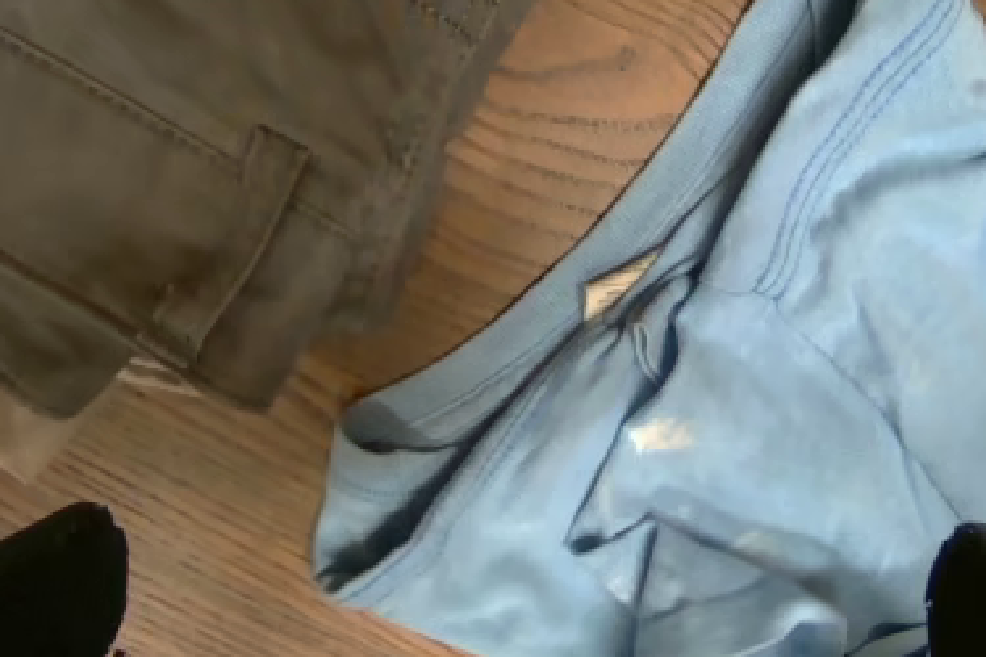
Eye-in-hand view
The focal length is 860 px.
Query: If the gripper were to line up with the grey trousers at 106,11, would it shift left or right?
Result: Left.
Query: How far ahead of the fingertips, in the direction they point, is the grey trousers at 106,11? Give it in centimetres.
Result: 9 cm.
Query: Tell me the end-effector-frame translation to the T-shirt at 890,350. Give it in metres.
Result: 0.11 m right, 0.06 m down, 0.14 m forward.
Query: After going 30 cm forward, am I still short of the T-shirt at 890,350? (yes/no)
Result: No.
